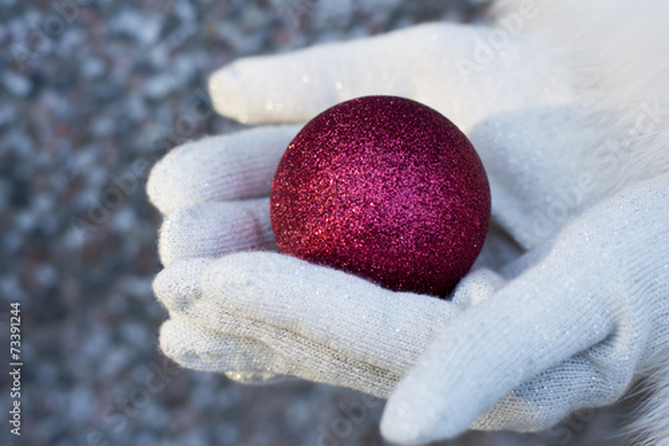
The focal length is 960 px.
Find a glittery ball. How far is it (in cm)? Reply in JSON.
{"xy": [383, 196], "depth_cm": 25.6}
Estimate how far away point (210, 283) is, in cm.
25.3
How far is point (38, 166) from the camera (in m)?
0.377
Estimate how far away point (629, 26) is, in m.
0.300
